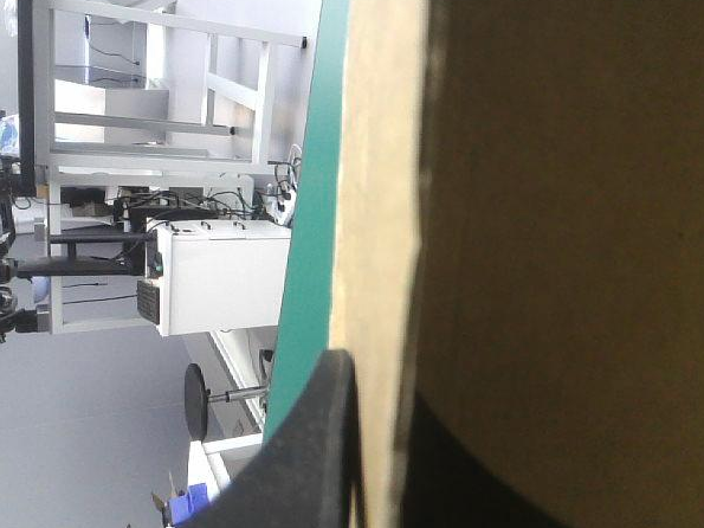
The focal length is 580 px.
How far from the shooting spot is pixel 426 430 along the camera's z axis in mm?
86

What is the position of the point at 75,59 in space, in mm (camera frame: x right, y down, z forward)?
(-1786, -1322, 3765)

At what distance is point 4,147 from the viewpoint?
2305 mm

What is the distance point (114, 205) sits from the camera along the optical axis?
8.934 ft

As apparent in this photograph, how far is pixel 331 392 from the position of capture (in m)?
0.097

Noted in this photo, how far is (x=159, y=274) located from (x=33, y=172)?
0.599 metres

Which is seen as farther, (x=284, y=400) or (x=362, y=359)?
(x=284, y=400)

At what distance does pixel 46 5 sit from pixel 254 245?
1.132m

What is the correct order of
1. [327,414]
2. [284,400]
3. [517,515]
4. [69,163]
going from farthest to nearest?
[69,163], [284,400], [327,414], [517,515]

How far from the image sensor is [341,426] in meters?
0.088

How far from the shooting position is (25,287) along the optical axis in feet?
9.071

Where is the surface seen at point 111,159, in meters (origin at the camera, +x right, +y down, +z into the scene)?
(-0.990, -0.434, 2.414)

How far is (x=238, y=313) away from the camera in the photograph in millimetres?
2544

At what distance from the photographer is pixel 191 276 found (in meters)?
2.422

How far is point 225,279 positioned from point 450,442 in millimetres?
2458

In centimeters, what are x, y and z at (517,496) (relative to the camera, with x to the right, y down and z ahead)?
(1.9, 2.7, 6.9)

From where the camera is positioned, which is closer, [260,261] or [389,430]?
[389,430]

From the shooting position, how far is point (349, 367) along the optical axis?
0.352ft

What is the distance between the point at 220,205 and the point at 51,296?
2.818ft

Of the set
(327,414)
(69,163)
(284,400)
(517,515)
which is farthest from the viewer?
(69,163)

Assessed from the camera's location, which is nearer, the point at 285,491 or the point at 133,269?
the point at 285,491

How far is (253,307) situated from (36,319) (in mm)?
1047

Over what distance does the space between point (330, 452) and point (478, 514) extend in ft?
0.075
